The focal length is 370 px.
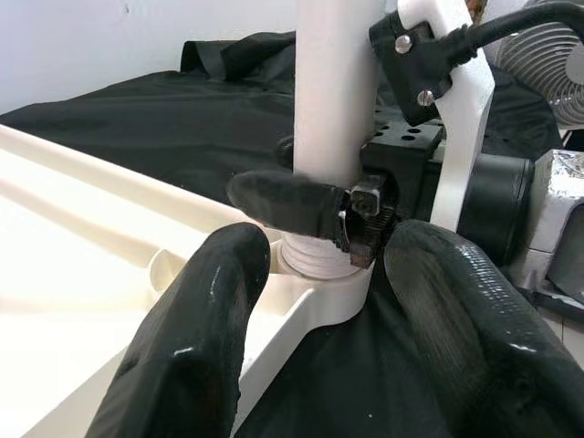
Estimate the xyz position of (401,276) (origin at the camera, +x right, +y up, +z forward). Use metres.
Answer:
(0.026, -0.014, 0.088)

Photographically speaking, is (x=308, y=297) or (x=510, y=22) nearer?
(x=510, y=22)

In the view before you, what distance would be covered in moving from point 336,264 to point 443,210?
0.211ft

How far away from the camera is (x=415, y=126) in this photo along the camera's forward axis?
0.467 feet

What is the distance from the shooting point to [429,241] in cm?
7.7

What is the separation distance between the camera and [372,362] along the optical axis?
203 millimetres

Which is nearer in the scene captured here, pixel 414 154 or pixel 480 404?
pixel 480 404

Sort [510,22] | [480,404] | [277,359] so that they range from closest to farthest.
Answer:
[480,404]
[510,22]
[277,359]

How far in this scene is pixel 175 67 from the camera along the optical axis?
718mm

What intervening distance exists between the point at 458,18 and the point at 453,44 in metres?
0.012

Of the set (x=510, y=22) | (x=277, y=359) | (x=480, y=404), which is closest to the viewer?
(x=480, y=404)

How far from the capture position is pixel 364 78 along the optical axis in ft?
0.465

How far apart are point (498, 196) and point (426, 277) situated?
3.09 inches

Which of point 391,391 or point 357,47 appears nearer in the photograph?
point 357,47

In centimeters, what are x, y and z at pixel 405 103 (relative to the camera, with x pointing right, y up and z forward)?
(4.1, 4.1, 13.3)

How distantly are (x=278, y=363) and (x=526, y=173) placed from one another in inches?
5.41

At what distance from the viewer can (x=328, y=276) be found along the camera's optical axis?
0.190m

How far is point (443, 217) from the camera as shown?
0.137 metres

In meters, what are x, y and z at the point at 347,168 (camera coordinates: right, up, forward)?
(0.023, 0.021, 0.157)

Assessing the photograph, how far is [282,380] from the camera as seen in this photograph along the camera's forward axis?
0.189m

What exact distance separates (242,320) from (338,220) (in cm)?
7.7

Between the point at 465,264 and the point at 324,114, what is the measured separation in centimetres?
9.6

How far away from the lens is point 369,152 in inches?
5.78
